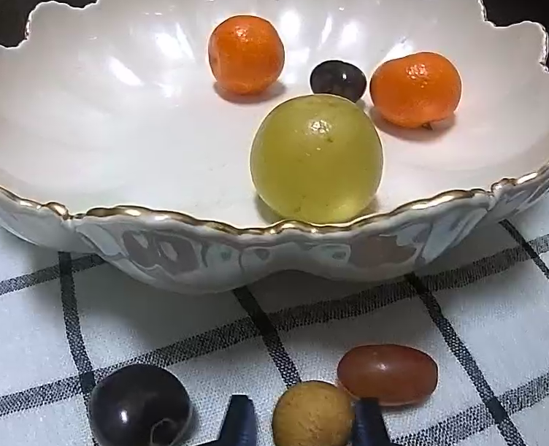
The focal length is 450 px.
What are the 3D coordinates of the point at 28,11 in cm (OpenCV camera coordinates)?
(-31.4, -28.4, 46.8)

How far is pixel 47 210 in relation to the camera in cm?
10.2

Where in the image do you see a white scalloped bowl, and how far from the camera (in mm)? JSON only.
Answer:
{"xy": [163, 221], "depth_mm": 82}

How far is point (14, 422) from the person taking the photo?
114 mm

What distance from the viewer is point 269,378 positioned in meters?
0.129

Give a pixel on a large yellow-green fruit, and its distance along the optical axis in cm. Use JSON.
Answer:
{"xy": [316, 159], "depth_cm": 14.5}

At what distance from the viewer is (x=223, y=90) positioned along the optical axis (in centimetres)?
24.9

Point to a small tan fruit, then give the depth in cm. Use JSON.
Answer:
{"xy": [312, 433], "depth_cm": 10.1}

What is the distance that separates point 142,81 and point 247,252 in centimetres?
20.2

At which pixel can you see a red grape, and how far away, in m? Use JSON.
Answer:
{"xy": [387, 376], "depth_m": 0.116}

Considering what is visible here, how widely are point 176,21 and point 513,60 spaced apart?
0.208 m

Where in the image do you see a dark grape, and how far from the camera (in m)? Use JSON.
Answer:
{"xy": [338, 80], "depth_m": 0.221}

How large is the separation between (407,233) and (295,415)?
52 mm

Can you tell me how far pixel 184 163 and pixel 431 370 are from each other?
0.138 meters

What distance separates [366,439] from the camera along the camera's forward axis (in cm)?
9.2

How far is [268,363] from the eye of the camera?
13.3cm

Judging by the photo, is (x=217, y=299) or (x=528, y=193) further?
(x=217, y=299)

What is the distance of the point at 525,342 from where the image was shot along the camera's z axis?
136 mm

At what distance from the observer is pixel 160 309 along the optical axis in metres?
0.147

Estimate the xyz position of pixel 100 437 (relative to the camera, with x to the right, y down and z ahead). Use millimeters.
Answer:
(-46, 53, 99)

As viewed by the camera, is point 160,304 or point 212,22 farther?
point 212,22

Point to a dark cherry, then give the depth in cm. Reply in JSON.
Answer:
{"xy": [139, 412], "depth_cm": 10.1}

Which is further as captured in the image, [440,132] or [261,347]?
[440,132]
